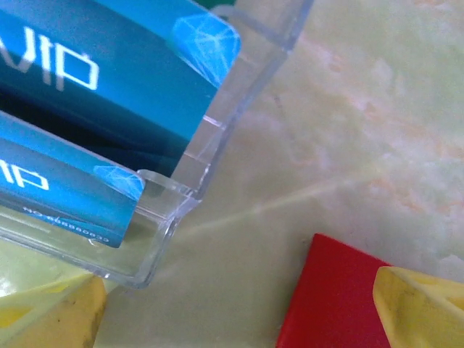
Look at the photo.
(1) Determine whether the gripper is lined up with the red card holder @ (330, 297) to a tolerance of 2 cm.
Solution: no
